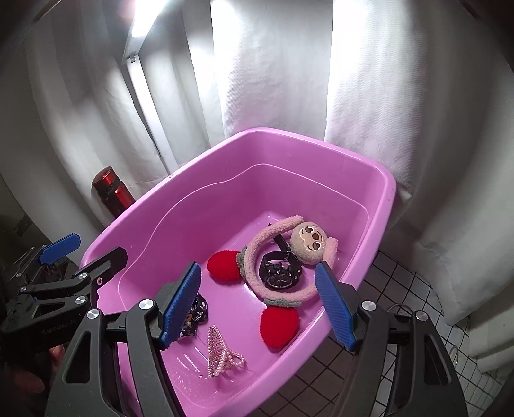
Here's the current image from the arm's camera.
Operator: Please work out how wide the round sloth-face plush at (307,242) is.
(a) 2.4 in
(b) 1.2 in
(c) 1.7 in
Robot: a
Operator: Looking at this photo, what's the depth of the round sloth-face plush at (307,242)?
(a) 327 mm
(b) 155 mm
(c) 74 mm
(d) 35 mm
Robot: a
